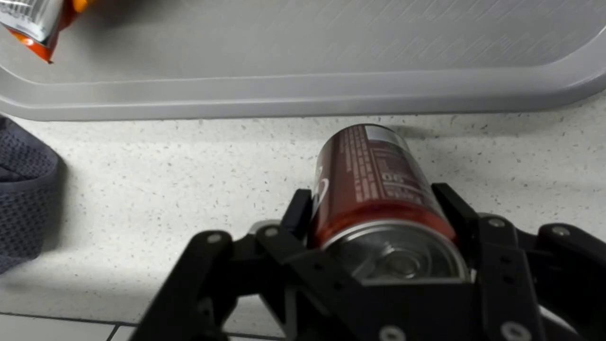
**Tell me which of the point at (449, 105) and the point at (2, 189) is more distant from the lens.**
From the camera's viewpoint, the farther of the point at (449, 105) and the point at (2, 189) is the point at (2, 189).

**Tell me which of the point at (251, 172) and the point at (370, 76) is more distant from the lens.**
From the camera's viewpoint, the farther of the point at (251, 172) and the point at (370, 76) is the point at (251, 172).

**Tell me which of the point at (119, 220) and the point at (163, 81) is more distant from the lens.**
From the camera's viewpoint, the farther of the point at (119, 220) and the point at (163, 81) is the point at (119, 220).

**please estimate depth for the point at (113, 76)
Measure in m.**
The point at (113, 76) sits 0.224 m from the camera.

